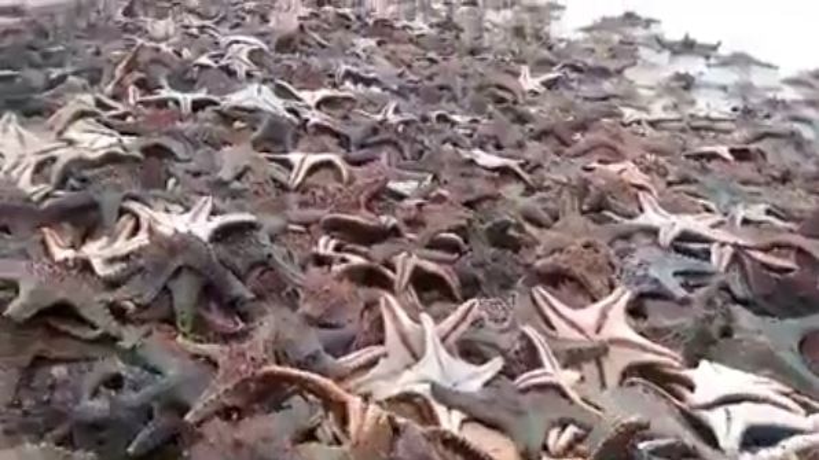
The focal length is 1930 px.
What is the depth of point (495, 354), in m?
1.407
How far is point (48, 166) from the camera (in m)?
1.779
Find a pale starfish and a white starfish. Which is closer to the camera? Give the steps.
Pale starfish: at (605, 331), depth ~ 143.0 cm
White starfish: at (679, 223), depth ~ 173.6 cm
Comparison: 143.0 < 173.6
Closer: pale starfish
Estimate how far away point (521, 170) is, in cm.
189.5
